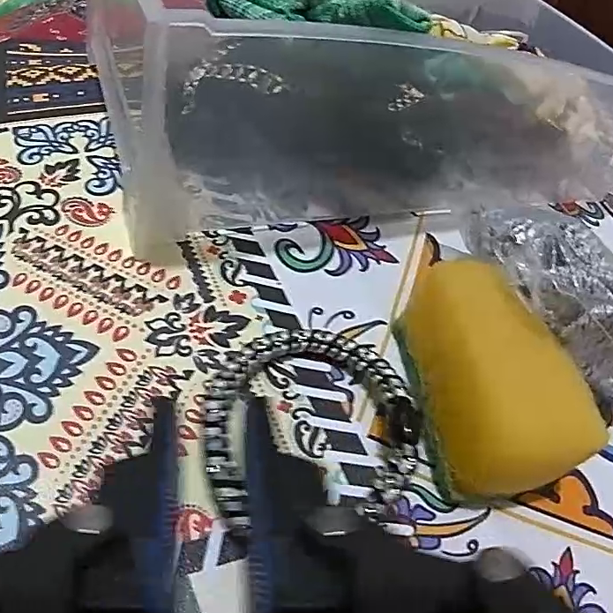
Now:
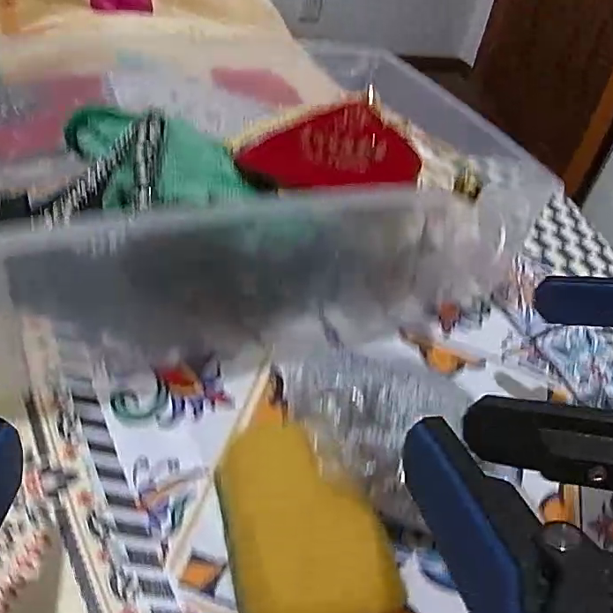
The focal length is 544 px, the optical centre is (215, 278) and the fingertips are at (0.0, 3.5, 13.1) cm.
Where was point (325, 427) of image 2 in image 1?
[507, 271]
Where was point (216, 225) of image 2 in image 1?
[403, 44]
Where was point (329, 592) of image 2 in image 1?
[546, 422]
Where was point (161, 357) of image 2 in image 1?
[317, 215]
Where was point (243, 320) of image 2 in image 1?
[392, 188]
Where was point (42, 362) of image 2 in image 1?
[196, 209]
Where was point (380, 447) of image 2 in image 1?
[571, 287]
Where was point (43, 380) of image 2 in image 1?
[199, 226]
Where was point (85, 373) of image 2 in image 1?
[244, 222]
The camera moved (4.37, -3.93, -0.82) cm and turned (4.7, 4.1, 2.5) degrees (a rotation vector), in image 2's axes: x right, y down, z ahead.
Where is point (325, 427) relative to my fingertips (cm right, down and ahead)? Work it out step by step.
Match in image 1: (507, 271)
Lens distortion: too large to triangulate
Depth ≈ 15.2 cm
Right of the camera ≈ 3.2 cm
Down from the camera ≈ 4.3 cm
From the fingertips = (right, down, depth) - fingertips = (3.2, 4.3, 15.2) - (0.0, 3.5, 13.1) = (3.2, 0.8, 2.1) cm
Would the fingertips close on that exact spot? no
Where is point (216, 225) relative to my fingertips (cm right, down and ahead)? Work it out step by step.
Match in image 1: (403, 44)
Lens distortion: too large to triangulate
Depth ≈ 15.3 cm
Right of the camera = (x - centre x) × depth / focal length = (216 - 215) × 15.3 / 544 = 0.0 cm
Down from the camera = (y - centre y) × depth / focal length = (225 - 278) × 15.3 / 544 = -1.5 cm
From the fingertips = (right, down, depth) - fingertips = (0.0, -1.5, 15.3) - (0.0, 3.5, 13.1) = (0.0, -5.0, 2.2) cm
Would the fingertips close on that exact spot? no
